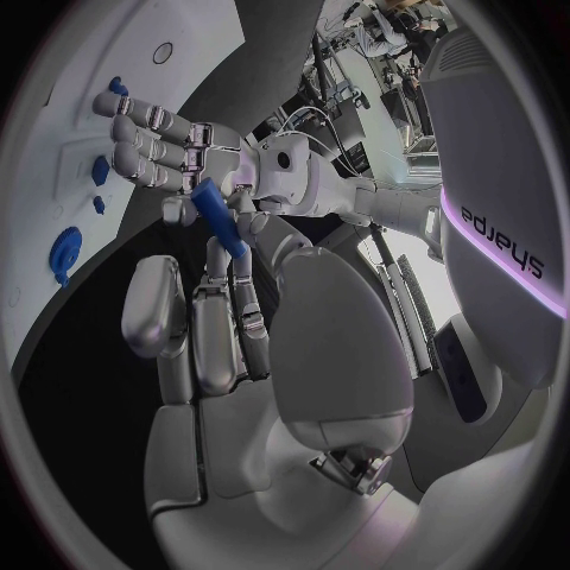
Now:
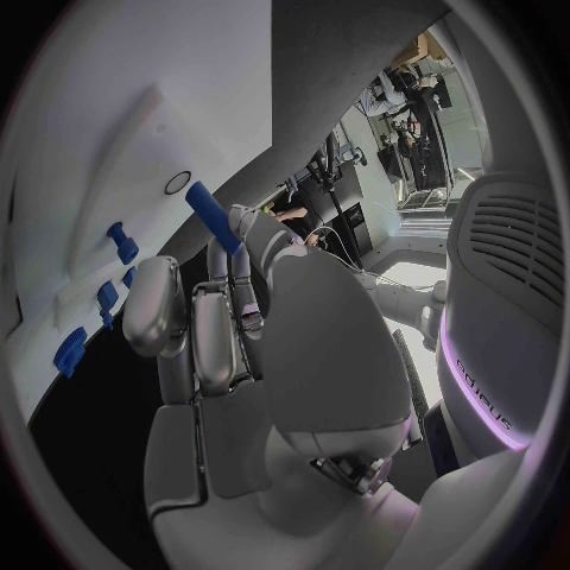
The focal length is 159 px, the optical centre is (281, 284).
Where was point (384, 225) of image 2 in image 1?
[390, 172]
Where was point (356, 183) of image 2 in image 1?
[357, 122]
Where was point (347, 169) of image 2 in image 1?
[346, 107]
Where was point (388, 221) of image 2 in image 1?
[395, 168]
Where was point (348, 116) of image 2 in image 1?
[345, 56]
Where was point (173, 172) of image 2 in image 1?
[159, 42]
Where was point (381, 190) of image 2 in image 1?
[387, 136]
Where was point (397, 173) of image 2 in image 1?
[402, 118]
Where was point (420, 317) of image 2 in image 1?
[425, 225]
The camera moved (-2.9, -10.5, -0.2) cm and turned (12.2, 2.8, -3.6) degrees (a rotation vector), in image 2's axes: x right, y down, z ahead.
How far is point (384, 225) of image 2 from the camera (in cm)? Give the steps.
Same point in image 1: (390, 172)
Lens distortion: too large to triangulate
Depth ≈ 288.2 cm
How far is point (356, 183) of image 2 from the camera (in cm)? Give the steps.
Same point in image 1: (357, 122)
Lens distortion: too large to triangulate
Depth ≈ 130.2 cm
